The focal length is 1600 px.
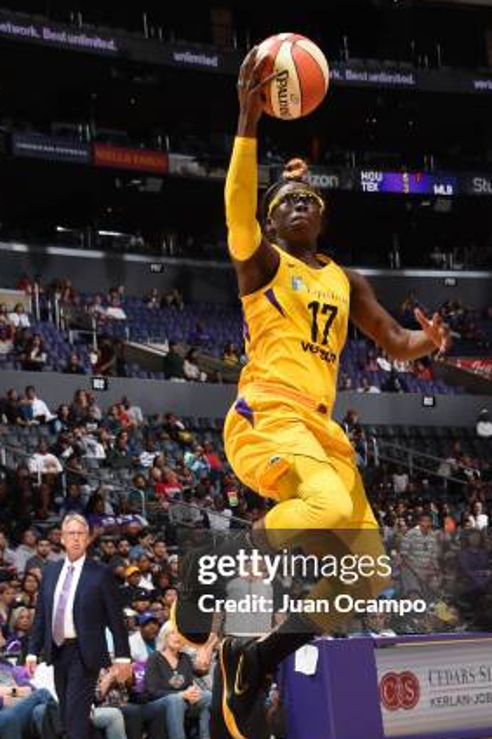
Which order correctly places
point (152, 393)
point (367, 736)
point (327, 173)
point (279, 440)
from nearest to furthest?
point (279, 440) < point (367, 736) < point (152, 393) < point (327, 173)

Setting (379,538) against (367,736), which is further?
(367,736)

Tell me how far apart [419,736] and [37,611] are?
17.8 ft

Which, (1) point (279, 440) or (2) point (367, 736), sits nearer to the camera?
(1) point (279, 440)

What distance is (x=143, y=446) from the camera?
26.0 meters

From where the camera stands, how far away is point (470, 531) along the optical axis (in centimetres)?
1983

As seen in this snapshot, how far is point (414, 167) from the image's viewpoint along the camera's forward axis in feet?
141

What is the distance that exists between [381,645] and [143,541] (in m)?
4.76

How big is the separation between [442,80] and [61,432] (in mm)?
21441

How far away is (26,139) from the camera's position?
3632 centimetres

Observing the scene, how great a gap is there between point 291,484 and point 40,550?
41.7ft

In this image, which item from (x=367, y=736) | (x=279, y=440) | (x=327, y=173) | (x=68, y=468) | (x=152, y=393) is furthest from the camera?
(x=327, y=173)

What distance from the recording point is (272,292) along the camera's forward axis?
6.70 meters

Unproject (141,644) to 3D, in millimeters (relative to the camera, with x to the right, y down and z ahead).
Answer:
(-1021, 2689, 15596)

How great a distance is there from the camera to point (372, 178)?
41527 mm

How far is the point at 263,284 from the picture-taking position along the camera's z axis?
22.0 ft

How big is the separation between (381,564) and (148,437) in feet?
66.0

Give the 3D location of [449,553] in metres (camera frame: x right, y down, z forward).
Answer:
(2.25, 2.04, 17.60)

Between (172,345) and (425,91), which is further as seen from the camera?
(425,91)

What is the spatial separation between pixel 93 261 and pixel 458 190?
1023 centimetres

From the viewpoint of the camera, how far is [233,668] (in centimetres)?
691

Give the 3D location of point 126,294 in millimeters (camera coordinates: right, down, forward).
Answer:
(-2907, -1811, 38791)

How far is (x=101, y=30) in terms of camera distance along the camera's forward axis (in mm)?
38020
